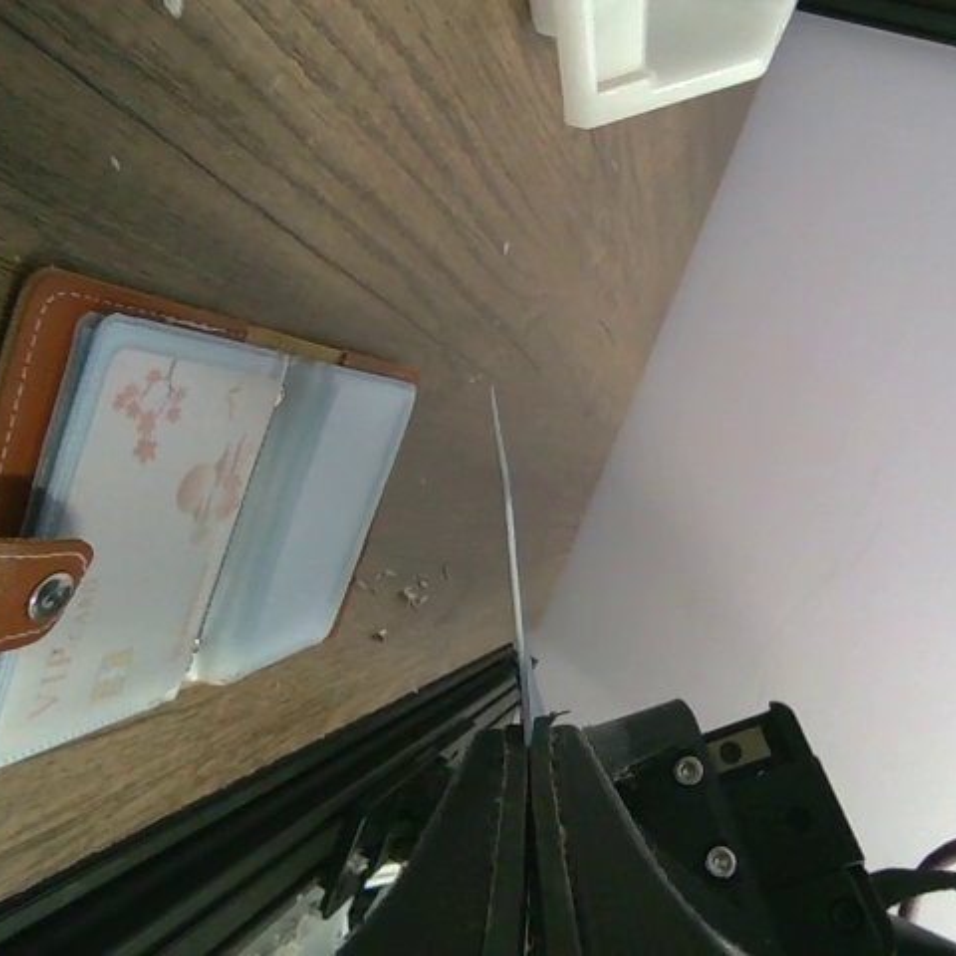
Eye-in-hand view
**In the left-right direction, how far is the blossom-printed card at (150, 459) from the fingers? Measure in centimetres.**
7.8cm left.

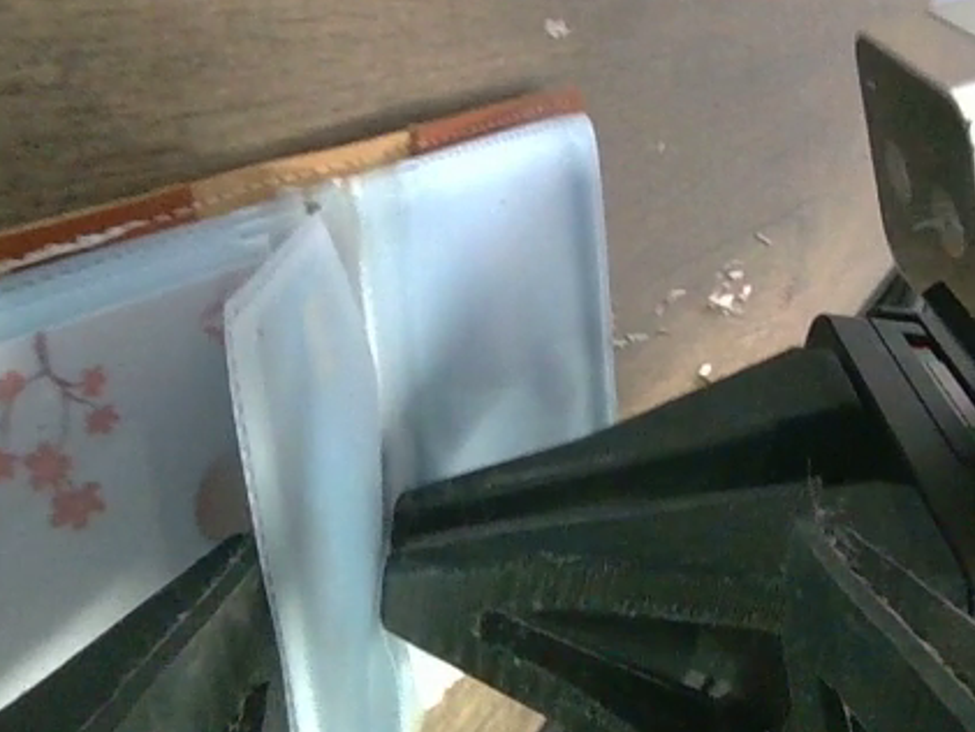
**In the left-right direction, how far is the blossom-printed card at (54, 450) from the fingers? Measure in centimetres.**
5.1cm left.

